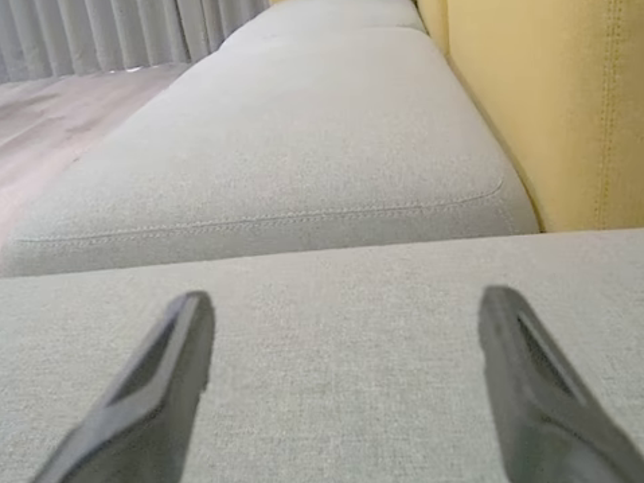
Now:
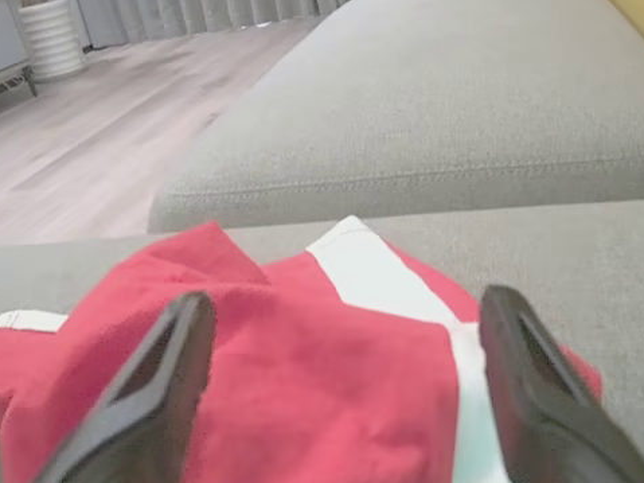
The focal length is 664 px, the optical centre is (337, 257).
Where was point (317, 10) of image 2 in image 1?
[189, 57]
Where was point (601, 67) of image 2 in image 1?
[427, 124]
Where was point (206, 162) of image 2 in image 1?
[56, 208]
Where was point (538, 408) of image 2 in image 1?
on the gripper
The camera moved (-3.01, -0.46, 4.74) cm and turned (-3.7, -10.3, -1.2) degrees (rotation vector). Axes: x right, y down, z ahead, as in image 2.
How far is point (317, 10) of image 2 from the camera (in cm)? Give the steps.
In image 1: (189, 57)
Lens distortion: small
Without the rotation = (189, 57) rotated by (3.7, 10.3, 1.2) degrees = (314, 13)
Shift in x = 314 - 317 = -3 px, too small to triangulate
Estimated depth ≈ 370.9 cm
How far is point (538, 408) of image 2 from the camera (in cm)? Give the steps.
In image 1: it moves with the camera, so can't triangulate
Estimated depth ≈ 8.0 cm
